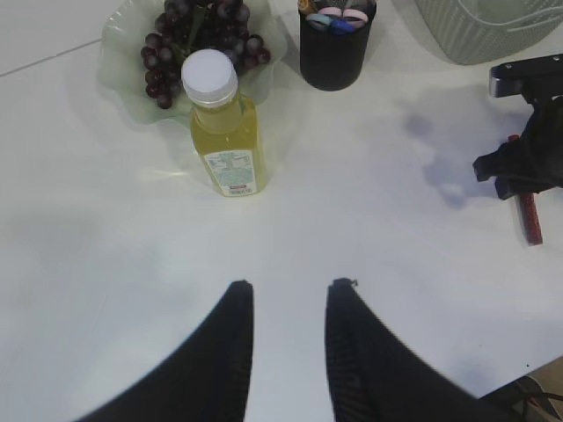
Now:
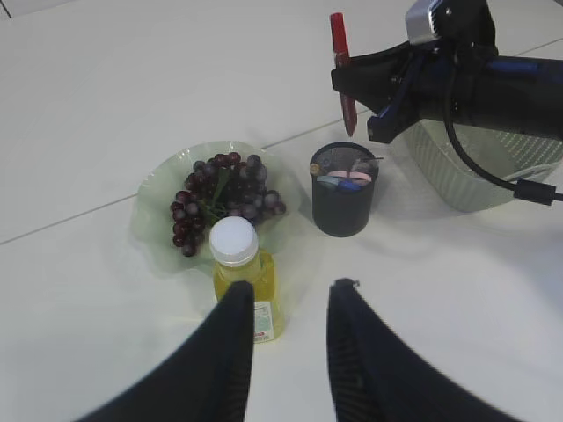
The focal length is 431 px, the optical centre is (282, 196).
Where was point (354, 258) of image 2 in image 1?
[342, 113]
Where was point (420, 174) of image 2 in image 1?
[422, 21]
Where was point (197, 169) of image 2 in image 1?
[169, 7]
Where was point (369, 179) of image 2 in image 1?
[365, 19]
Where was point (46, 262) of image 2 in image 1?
[9, 112]
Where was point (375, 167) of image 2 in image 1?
[372, 4]
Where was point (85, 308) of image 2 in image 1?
[58, 160]
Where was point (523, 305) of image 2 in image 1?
hidden
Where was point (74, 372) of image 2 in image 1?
[53, 222]
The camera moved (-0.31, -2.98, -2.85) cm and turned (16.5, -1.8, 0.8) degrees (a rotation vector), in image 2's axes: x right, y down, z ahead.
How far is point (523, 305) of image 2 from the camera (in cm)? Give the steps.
Same point in image 1: hidden, so can't triangulate
Estimated depth: about 51.7 cm
